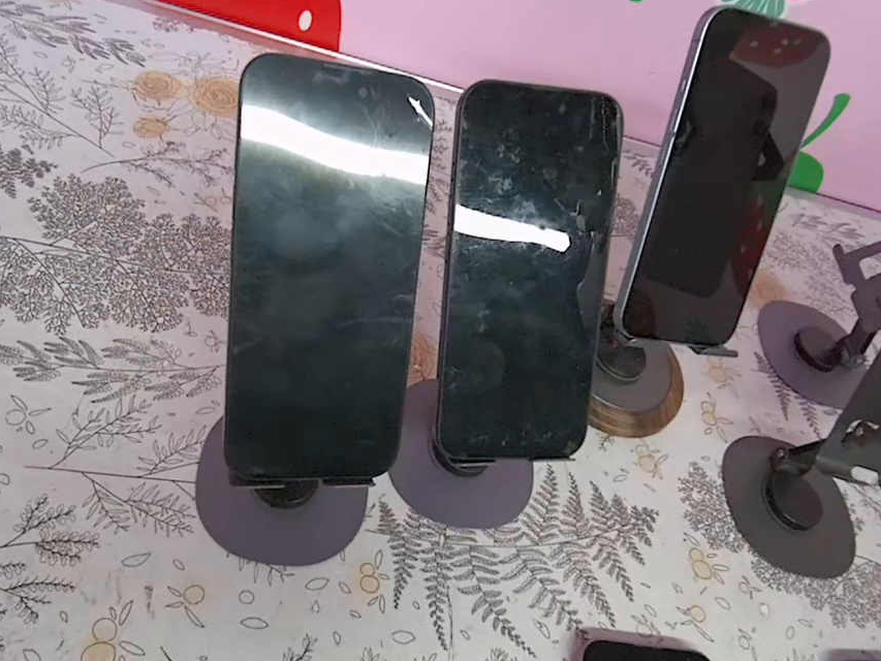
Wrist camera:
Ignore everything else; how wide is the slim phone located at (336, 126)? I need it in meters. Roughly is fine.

0.07 m

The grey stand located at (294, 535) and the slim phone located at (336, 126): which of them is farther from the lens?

The grey stand

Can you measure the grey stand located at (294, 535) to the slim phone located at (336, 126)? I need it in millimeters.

175 mm

